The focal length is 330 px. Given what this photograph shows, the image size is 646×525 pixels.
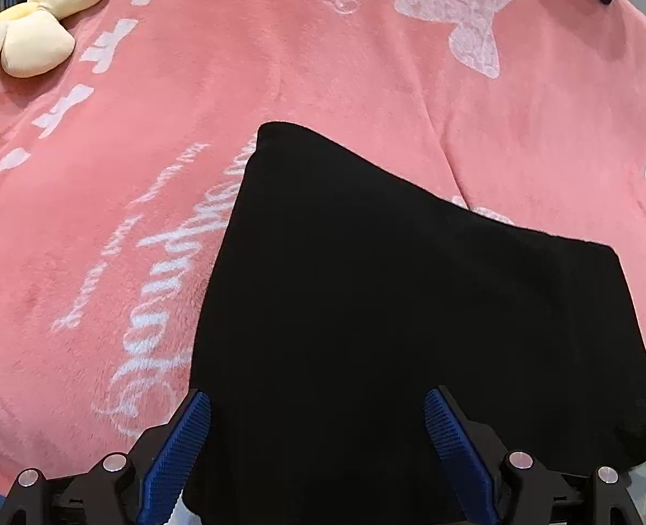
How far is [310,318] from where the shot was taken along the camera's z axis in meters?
0.14

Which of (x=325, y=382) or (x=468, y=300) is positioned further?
(x=468, y=300)

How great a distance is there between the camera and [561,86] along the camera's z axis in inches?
17.68

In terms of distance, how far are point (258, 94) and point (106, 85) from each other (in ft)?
0.85

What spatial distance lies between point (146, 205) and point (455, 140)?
0.39 m

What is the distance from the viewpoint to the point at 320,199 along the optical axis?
0.579ft

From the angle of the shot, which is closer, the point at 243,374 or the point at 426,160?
the point at 243,374

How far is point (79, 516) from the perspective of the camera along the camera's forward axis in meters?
0.05

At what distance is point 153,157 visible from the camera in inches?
10.98

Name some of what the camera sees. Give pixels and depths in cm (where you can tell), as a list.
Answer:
- black pants [399,311]: 15.3 cm
- pink blanket [47,246]: 20.1 cm
- cream plush flower [25,30]

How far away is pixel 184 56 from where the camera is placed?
39.6 cm

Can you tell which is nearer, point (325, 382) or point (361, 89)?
point (325, 382)

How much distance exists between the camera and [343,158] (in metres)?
0.20

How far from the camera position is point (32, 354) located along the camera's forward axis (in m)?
0.16

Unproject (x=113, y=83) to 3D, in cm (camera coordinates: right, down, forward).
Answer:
(-31.2, -28.8, 38.5)

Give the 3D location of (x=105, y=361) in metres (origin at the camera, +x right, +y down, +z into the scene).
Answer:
(-0.132, 0.056, 0.165)

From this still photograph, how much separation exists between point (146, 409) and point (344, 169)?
18.3cm

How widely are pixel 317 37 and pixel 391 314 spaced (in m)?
0.46
